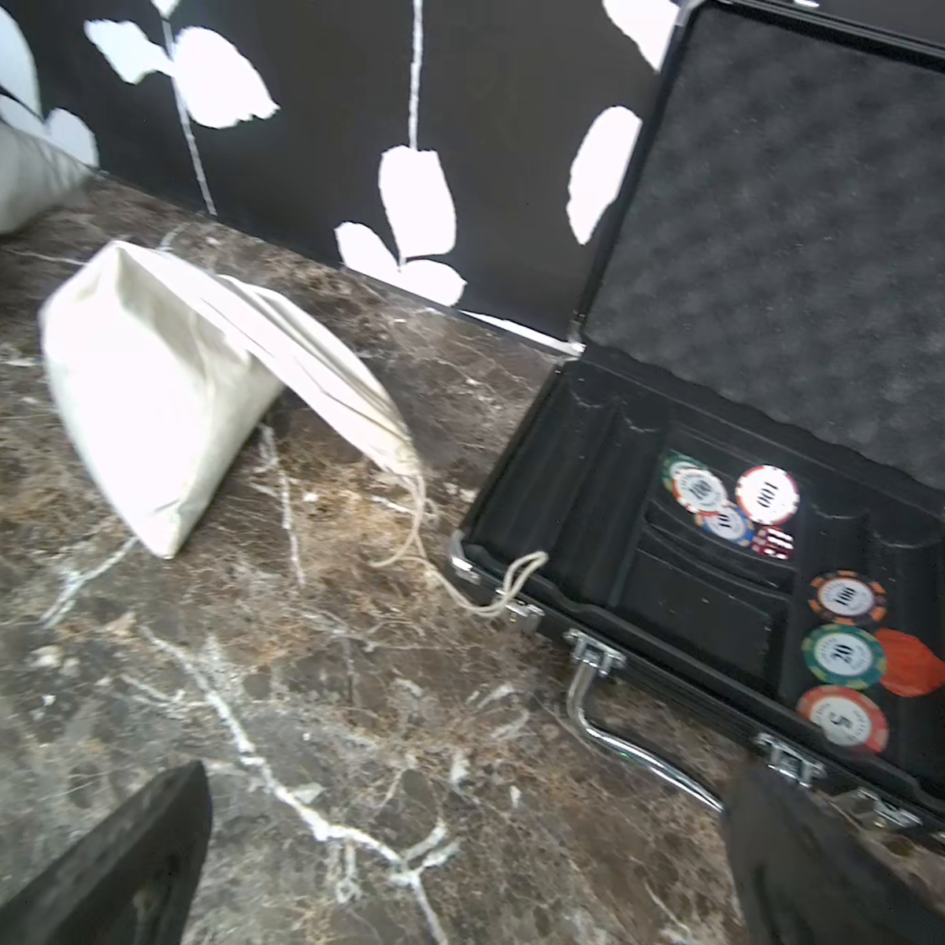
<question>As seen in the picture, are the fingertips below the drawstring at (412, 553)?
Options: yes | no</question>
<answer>yes</answer>
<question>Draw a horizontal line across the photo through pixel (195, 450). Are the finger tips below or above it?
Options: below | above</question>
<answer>below</answer>
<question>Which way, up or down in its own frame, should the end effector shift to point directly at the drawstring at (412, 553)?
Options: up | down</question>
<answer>down</answer>
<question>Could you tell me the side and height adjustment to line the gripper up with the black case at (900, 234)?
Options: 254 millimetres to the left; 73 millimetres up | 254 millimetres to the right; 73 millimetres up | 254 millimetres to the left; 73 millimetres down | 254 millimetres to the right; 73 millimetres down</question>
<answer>254 millimetres to the right; 73 millimetres up</answer>
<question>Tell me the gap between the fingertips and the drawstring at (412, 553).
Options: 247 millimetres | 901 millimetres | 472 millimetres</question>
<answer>247 millimetres</answer>
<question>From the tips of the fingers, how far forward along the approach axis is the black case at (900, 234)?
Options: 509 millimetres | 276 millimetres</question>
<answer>276 millimetres</answer>
